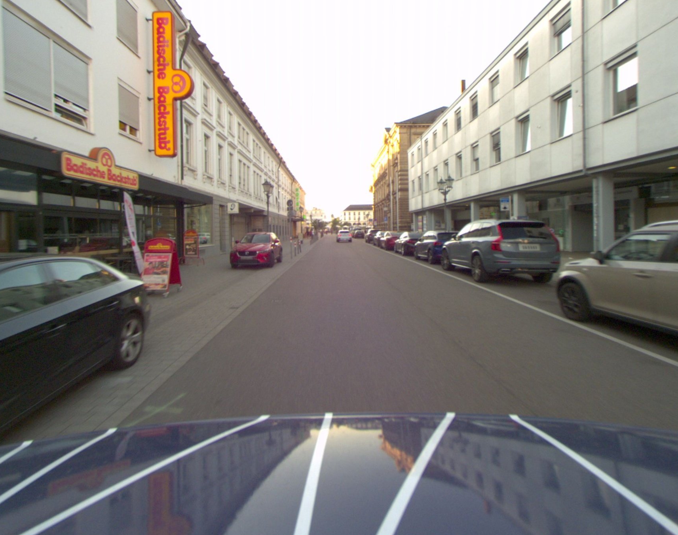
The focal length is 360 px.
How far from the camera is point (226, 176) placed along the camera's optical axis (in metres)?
23.8

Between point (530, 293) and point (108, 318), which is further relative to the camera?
point (530, 293)

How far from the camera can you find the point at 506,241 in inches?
361

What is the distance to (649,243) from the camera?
15.6ft

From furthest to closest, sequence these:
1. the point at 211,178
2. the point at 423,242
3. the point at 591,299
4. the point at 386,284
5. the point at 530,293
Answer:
the point at 211,178 → the point at 423,242 → the point at 386,284 → the point at 530,293 → the point at 591,299

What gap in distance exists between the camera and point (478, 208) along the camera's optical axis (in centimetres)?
2652

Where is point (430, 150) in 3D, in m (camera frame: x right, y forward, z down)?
(9.26, 35.79, -11.87)

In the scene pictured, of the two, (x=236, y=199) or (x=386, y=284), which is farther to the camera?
(x=236, y=199)

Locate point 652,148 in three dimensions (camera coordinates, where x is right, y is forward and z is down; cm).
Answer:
(979, 1121, -373)

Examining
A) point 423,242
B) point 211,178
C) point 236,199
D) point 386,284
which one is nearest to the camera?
point 386,284

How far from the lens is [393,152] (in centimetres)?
5879

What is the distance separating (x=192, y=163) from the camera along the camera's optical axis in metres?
18.2

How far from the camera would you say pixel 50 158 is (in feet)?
27.3

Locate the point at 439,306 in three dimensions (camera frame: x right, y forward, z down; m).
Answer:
(2.09, 7.70, 0.79)

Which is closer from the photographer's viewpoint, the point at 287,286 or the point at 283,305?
the point at 283,305

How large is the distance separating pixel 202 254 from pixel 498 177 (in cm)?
1786

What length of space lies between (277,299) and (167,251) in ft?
9.86

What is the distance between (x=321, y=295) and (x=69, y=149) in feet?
26.3

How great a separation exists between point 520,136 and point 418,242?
8659mm

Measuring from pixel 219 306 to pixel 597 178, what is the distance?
1482 cm

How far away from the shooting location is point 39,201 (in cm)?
864

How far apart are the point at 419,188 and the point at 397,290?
34.2m

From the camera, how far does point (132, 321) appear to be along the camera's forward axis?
4261mm
